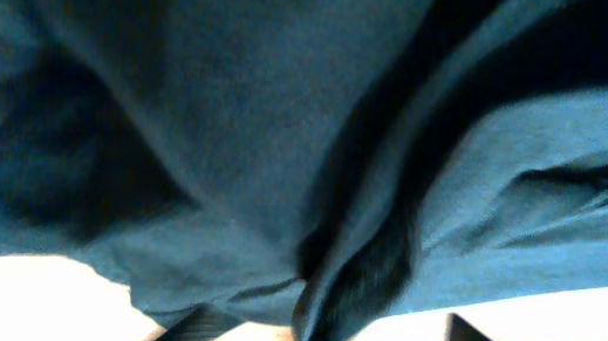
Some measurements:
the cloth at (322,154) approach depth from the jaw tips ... 2.3 centimeters.
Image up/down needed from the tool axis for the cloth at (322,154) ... Up.
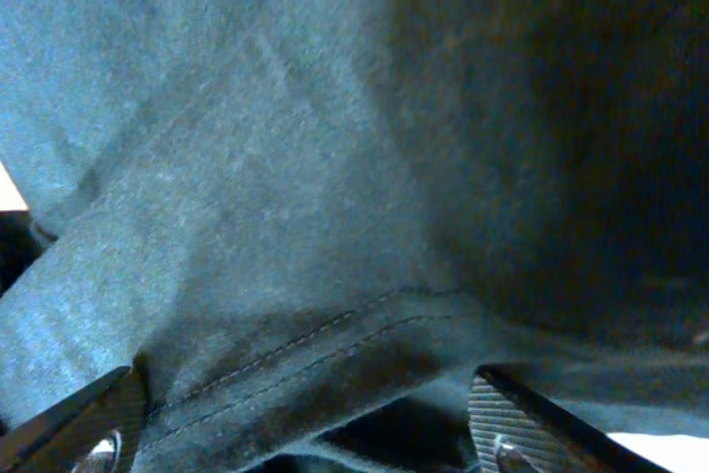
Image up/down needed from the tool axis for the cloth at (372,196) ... Up.
